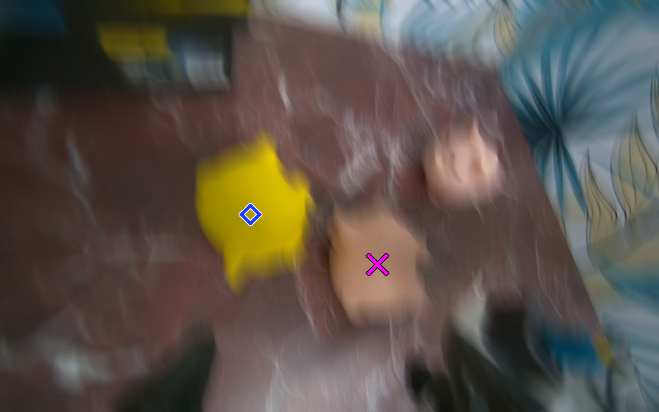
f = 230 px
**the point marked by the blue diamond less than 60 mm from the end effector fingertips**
Nope.

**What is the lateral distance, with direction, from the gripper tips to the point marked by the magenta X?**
51 mm to the right.

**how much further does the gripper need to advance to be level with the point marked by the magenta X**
125 mm.

